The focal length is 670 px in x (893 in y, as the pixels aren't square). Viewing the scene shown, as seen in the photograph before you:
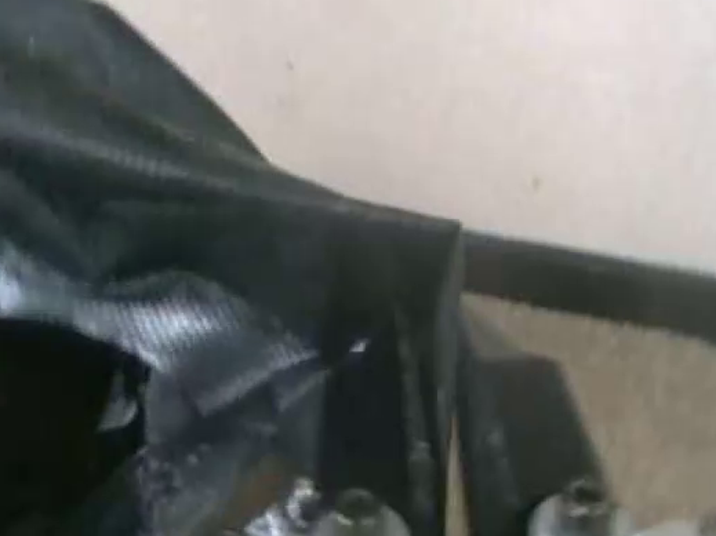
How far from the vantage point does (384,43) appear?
0.514m

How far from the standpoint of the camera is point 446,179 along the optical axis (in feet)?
1.900

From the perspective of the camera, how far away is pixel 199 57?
0.578m

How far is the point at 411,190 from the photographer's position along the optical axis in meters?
0.600

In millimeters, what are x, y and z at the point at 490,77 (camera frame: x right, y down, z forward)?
(99, -105, 504)

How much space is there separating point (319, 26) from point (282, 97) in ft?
0.231

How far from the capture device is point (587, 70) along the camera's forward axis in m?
0.478

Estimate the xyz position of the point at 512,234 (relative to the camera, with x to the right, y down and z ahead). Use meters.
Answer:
(0.139, -0.021, 0.601)

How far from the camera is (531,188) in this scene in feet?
1.836

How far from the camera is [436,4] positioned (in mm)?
480

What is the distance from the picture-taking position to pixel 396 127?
56.1 centimetres

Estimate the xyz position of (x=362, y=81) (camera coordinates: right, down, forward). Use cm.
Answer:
(0.4, -11.0, 54.3)

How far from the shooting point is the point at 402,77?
52.7 centimetres
